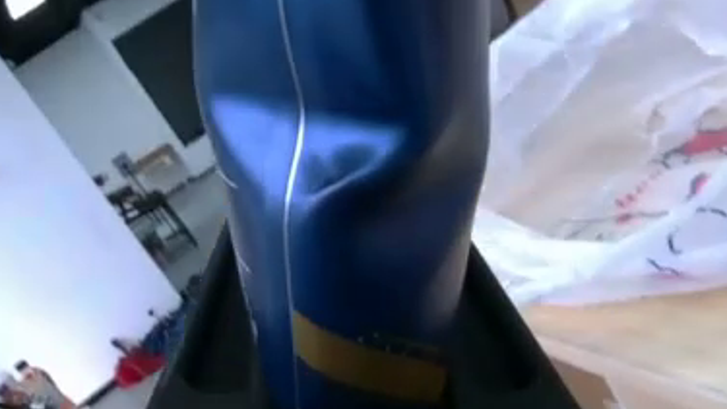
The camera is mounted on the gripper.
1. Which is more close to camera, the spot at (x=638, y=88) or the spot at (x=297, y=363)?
The spot at (x=297, y=363)
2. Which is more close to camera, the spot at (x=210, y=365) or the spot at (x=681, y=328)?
The spot at (x=210, y=365)
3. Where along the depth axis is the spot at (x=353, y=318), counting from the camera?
About 6.8 centimeters
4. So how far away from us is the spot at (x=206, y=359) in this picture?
About 8.4 centimeters
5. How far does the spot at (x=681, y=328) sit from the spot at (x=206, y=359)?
About 35.6 centimeters
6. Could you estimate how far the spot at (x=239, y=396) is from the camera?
About 7.8 centimeters
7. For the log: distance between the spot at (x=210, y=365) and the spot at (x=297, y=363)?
About 1.8 centimeters
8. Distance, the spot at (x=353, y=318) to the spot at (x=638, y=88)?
About 61.5 centimeters
